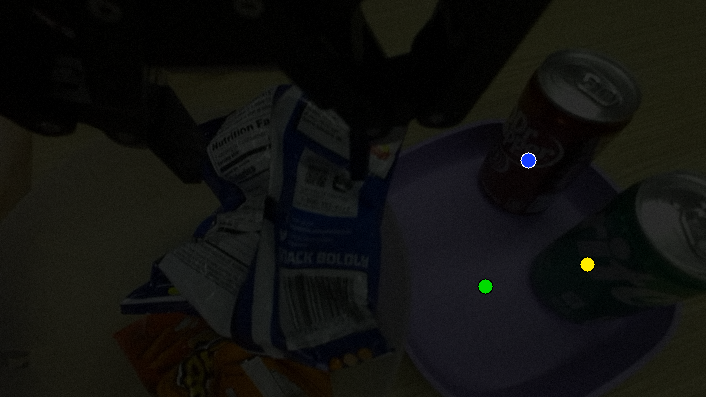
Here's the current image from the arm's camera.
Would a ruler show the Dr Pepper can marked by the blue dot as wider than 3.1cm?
Yes
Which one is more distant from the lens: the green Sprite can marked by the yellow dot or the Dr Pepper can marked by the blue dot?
The Dr Pepper can
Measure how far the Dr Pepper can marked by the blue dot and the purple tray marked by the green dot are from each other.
8.8cm
